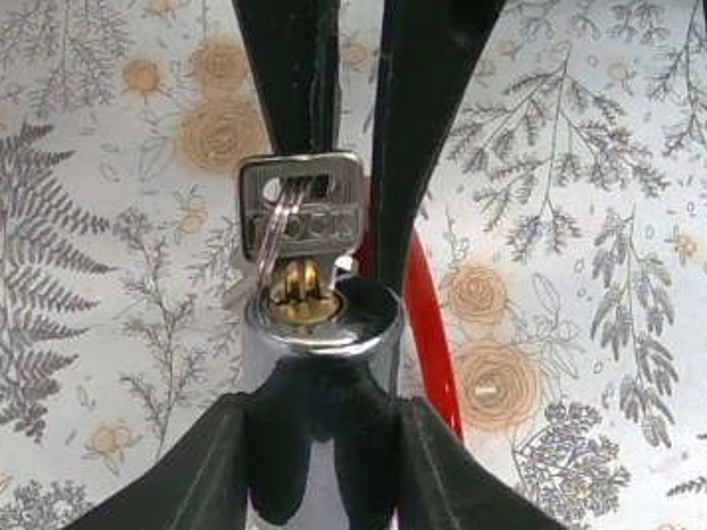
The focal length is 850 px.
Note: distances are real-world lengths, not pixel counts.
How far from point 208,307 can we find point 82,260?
0.06 m

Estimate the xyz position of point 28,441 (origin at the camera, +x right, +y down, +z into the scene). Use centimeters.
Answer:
(-13.7, 7.5, 35.3)

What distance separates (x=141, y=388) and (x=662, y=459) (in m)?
0.22

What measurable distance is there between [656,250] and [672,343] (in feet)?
0.14

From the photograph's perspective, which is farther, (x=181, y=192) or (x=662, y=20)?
(x=662, y=20)

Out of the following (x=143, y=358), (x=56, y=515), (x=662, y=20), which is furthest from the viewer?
(x=662, y=20)

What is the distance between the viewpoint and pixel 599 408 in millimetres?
355

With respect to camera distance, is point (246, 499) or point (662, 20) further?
point (662, 20)

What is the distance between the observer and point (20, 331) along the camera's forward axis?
373 millimetres

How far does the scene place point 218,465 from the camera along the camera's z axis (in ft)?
0.36

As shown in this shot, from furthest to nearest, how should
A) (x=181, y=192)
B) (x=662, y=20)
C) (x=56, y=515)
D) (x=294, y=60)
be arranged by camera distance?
1. (x=662, y=20)
2. (x=181, y=192)
3. (x=56, y=515)
4. (x=294, y=60)

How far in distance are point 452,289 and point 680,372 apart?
0.10m

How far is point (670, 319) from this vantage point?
0.37 meters

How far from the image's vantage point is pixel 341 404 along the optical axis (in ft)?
0.41

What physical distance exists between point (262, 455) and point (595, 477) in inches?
9.71

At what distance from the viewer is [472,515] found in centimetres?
9.1

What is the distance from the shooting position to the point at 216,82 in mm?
424

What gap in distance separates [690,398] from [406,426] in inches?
10.46

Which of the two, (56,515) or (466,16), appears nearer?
(466,16)

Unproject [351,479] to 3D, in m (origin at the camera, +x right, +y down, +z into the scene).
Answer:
(0.000, 0.033, 0.129)

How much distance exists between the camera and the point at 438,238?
38.8cm

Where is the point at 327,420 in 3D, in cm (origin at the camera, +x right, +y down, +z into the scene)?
(-0.4, 2.3, 12.4)

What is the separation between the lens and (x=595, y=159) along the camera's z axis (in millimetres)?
402
